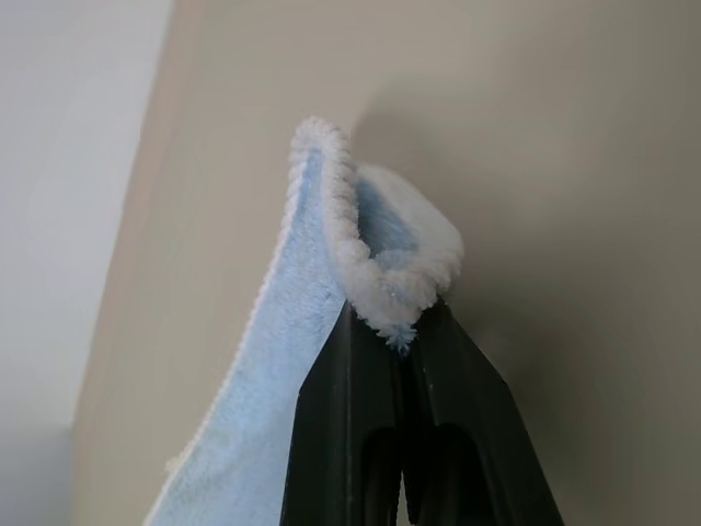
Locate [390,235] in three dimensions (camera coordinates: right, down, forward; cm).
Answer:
(1.0, -0.6, 9.3)

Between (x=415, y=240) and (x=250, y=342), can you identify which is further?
(x=250, y=342)

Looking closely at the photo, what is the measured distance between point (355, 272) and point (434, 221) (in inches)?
1.19

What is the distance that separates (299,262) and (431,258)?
46 mm

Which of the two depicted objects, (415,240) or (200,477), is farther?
(200,477)

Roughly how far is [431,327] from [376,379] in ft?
0.040

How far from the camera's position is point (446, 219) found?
99 millimetres

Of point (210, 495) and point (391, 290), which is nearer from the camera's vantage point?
point (391, 290)

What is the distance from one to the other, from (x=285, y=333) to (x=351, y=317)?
58mm

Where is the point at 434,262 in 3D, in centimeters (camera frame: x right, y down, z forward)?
(1.6, 0.0, 7.8)

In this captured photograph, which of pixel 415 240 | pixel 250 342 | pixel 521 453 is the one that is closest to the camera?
pixel 521 453

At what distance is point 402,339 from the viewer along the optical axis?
6.8cm

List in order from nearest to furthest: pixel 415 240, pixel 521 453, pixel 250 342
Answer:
pixel 521 453 < pixel 415 240 < pixel 250 342

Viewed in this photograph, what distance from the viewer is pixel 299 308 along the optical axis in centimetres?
11.6

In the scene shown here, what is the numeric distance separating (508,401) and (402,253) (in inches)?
1.29

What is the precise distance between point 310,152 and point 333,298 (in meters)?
0.039

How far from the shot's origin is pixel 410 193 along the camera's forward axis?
0.103 meters

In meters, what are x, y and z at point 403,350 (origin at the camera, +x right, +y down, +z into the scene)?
(0.009, 0.014, 0.068)

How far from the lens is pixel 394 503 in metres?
0.063

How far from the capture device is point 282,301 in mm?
123

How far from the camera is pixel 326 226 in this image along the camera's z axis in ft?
0.274

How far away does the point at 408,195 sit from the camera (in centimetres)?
10.2

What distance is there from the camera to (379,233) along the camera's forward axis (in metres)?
0.095
